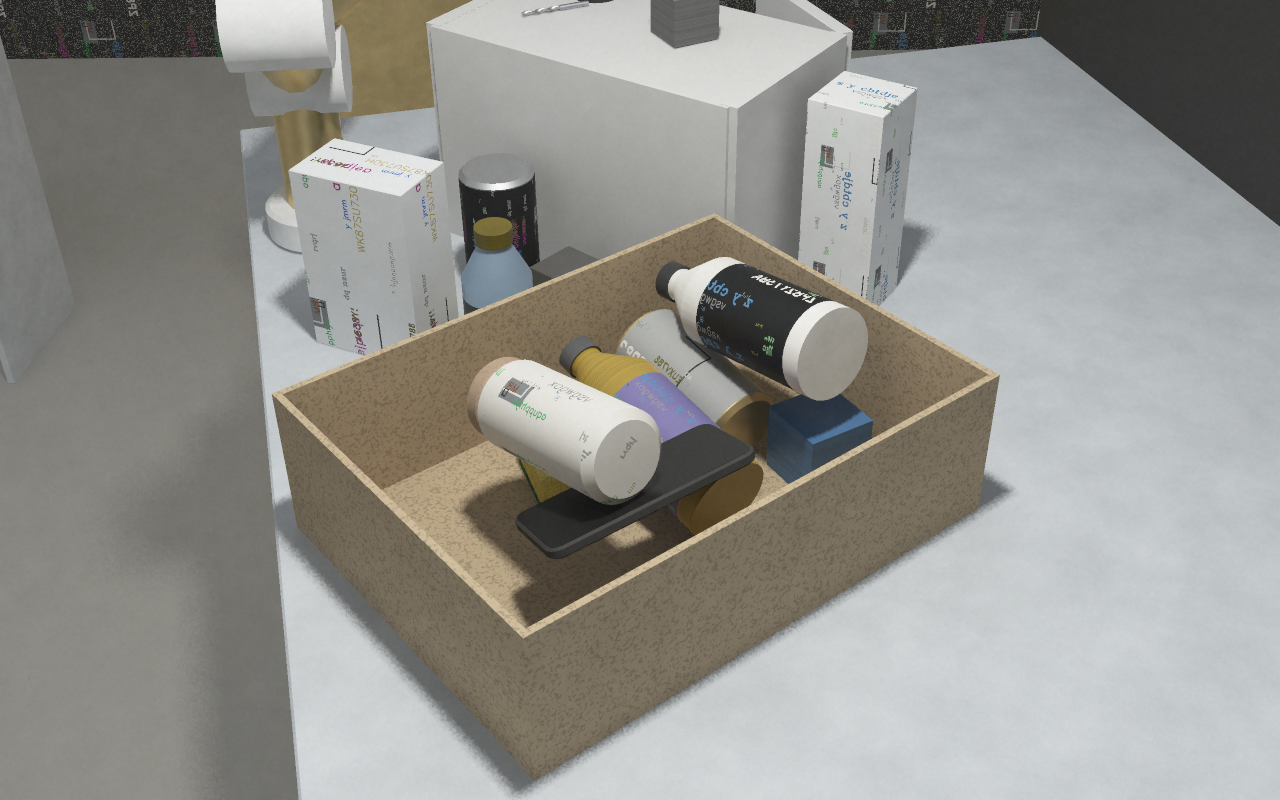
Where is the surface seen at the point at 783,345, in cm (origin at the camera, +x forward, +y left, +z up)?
(101.5, -9.9, 3.8)

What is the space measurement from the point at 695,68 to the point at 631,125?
0.071 metres

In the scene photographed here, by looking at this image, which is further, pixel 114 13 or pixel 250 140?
pixel 114 13

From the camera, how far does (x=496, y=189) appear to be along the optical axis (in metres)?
1.241

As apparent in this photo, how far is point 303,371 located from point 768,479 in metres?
0.410

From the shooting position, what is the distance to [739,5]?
4.083 meters

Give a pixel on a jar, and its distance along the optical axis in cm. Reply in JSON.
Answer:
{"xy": [565, 428], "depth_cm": 91.3}

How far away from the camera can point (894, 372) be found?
1089mm

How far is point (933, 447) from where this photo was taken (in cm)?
99.8

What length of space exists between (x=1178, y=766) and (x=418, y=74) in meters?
1.984

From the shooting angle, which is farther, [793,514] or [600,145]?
[600,145]

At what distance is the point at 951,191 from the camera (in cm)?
148.0

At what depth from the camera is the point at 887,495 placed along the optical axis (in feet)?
3.242

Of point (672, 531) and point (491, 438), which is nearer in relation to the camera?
point (491, 438)

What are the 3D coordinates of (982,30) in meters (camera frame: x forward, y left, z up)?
(4.127, -0.965, 1.041)

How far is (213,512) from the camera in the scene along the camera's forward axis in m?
2.543

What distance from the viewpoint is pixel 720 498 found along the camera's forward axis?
3.293 ft

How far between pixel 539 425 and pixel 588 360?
0.505 feet
